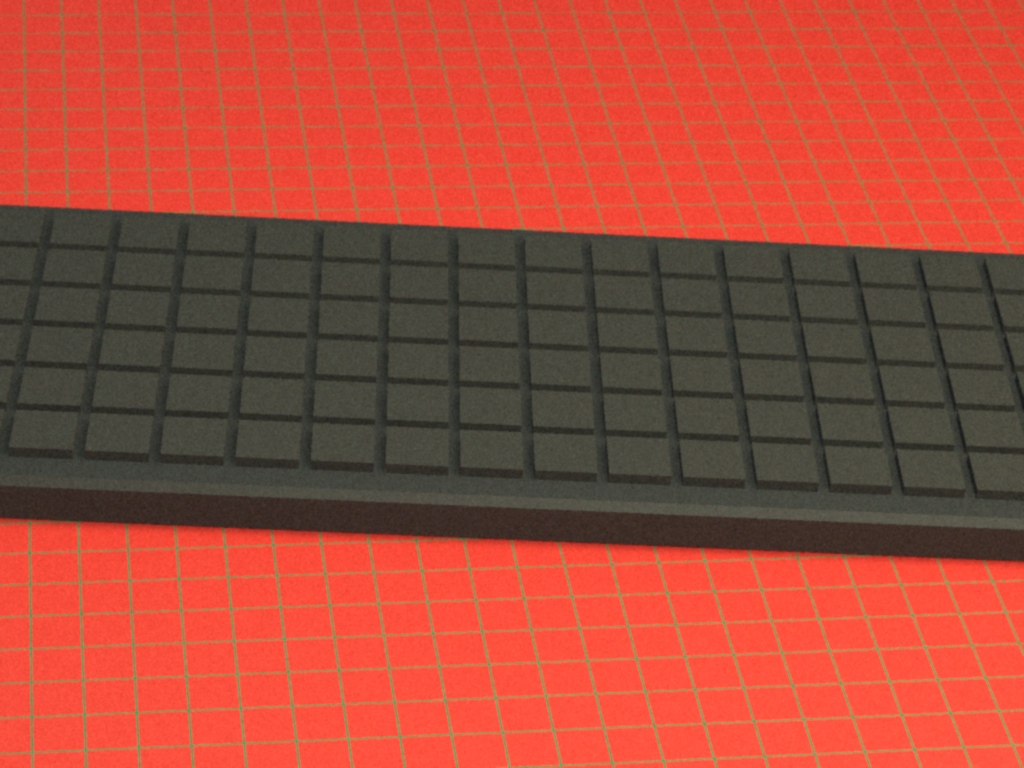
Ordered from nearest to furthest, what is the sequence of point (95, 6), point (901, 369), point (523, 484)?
point (523, 484) → point (901, 369) → point (95, 6)

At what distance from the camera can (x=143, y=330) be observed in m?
0.785

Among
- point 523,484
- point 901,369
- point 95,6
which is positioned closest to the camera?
point 523,484

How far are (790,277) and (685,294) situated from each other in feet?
0.116

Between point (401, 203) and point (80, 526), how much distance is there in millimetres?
180

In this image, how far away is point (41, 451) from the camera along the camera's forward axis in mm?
737

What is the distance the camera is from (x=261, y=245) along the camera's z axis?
0.820m

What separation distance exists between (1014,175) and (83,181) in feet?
0.946

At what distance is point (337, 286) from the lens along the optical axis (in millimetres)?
805

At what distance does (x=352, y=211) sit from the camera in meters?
0.869

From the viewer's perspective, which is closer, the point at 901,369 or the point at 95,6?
the point at 901,369

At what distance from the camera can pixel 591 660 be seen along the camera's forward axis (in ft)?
2.332

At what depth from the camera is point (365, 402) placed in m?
0.762

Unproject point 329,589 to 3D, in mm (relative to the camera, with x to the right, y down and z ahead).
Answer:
(-45, 51, 726)

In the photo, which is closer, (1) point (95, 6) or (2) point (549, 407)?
(2) point (549, 407)

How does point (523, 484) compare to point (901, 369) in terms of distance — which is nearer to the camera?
point (523, 484)

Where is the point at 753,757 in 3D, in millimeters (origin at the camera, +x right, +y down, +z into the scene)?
(57, 88, 686)

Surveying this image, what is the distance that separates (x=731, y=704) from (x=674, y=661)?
0.77 inches

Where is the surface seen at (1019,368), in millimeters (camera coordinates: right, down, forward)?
(139, -4, 798)

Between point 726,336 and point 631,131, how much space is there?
134 mm

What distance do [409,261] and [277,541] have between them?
0.113 metres

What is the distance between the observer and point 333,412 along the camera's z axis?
2.485 ft

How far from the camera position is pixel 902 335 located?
805 mm
